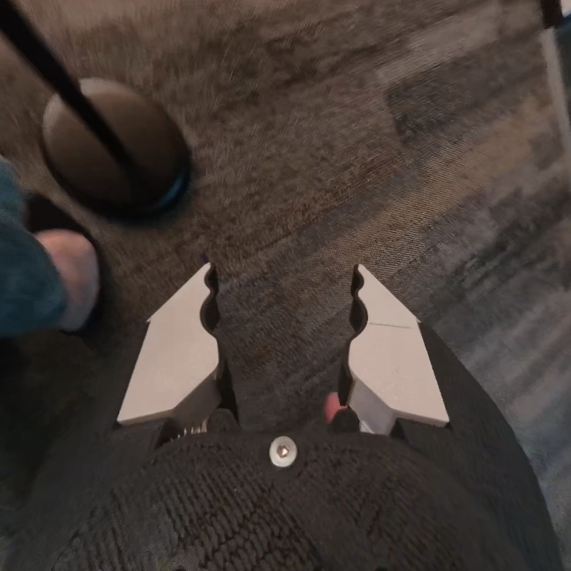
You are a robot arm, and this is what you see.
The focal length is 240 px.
### Calculate the distance from the surface at (535, 264) to the surface at (264, 390).
1070 millimeters

### How far away from the viewer does the surface at (547, 31) sit?
775 millimeters

### Which of the surface at (142, 88) and the surface at (529, 8) is at the greater distance from the camera?
the surface at (529, 8)

### closest to cam between the surface at (454, 165) and the surface at (535, 264)?
the surface at (454, 165)

